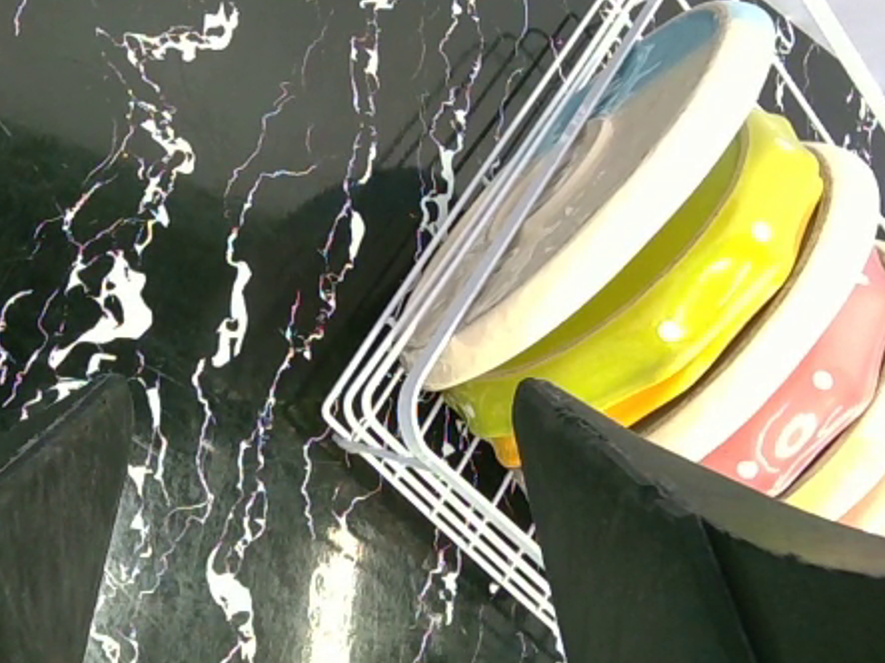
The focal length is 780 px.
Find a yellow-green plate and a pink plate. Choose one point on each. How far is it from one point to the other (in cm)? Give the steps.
Yellow-green plate: pixel (686, 312), depth: about 27.0 cm
Pink plate: pixel (816, 398), depth: about 29.1 cm
Difference in the image plane: about 6.8 cm
Depth difference = 29.1 - 27.0 = 2.1 cm
Total distance = sqrt(difference in the image plane^2 + depth difference^2) = sqrt(6.8^2 + 2.1^2) = 7.1 cm
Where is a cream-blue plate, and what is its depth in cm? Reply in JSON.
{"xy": [636, 150], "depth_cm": 26.3}
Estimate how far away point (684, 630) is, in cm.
8.1
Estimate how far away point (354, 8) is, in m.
0.43
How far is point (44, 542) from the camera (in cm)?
10.0
